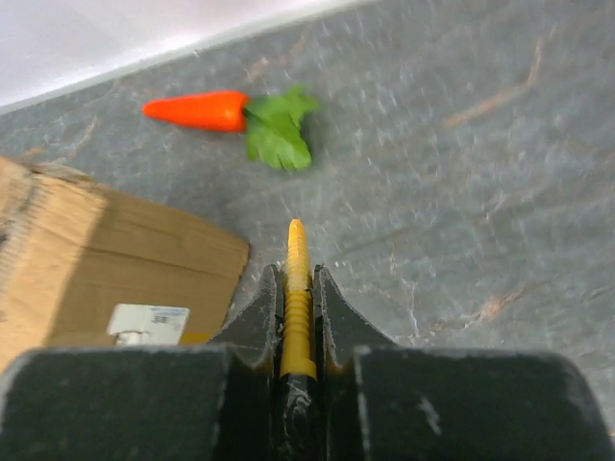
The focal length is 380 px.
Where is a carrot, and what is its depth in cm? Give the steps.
Position in the image: (216, 110)
Edges: (196, 94), (196, 127)
Size in the image = 127 - 94 = 33 px
Real size ≈ 3.6 cm
Distance from the camera = focal length · real size / size in the image = 380 · 3.6 / 33 = 41.5 cm
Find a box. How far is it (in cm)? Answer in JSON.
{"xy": [106, 266], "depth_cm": 24.8}
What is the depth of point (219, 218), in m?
0.42
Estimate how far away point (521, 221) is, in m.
0.30
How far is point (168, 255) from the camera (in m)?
0.30
